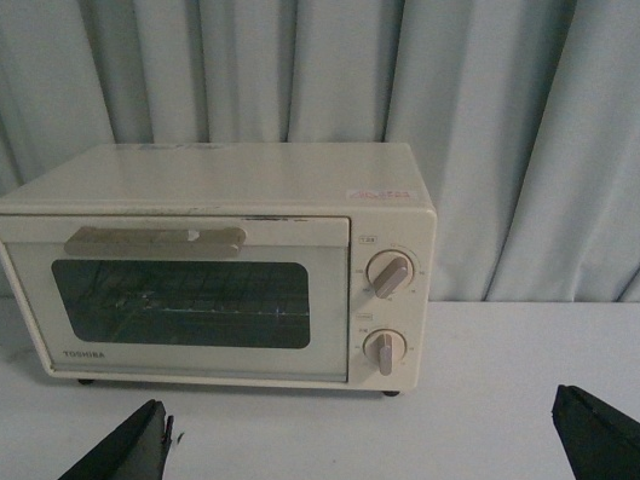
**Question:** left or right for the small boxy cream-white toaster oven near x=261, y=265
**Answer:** Pretty sure it's left.

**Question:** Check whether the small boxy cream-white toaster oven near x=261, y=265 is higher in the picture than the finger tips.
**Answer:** Yes.

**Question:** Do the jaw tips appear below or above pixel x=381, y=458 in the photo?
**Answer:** The jaw tips appear above pixel x=381, y=458 in the photo.

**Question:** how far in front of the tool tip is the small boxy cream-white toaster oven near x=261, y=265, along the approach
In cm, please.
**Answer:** Estimated 27.0 cm.

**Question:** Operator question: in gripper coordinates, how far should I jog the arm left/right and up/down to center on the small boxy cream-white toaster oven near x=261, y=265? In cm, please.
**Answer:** Move 4.1 cm left and 10.2 cm down.

